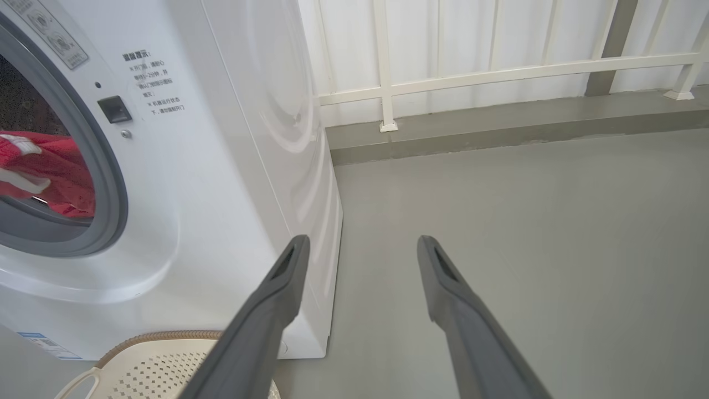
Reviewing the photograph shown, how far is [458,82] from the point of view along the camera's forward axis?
1100 millimetres

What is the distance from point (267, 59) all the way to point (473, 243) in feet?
2.014

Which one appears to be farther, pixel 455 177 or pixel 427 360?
pixel 455 177

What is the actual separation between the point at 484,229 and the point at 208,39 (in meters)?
0.724

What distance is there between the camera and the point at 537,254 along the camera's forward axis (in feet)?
2.102

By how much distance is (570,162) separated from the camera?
36.33 inches

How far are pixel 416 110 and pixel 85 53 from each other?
1283 mm

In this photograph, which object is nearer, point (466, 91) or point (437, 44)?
point (437, 44)

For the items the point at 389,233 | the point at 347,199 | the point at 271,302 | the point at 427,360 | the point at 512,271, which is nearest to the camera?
the point at 271,302

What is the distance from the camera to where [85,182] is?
0.375m

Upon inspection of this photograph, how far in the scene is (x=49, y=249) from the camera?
0.369 meters

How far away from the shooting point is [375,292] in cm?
62.9

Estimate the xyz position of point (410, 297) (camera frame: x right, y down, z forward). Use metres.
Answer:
(0.127, 0.168, 0.603)

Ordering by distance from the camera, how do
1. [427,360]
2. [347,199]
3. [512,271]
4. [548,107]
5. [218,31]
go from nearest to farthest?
[218,31], [427,360], [512,271], [347,199], [548,107]

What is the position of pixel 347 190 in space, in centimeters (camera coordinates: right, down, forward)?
(-2.5, -11.9, 100.7)

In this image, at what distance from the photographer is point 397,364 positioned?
0.496m

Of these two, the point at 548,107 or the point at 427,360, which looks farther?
the point at 548,107

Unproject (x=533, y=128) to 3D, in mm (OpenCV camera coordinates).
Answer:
(699, -363, 1037)

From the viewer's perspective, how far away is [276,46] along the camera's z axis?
38.8 centimetres

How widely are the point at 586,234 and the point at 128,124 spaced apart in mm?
906

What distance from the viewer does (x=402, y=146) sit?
1.109 m

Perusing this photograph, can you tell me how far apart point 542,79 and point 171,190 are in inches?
60.18

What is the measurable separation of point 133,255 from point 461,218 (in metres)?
0.746
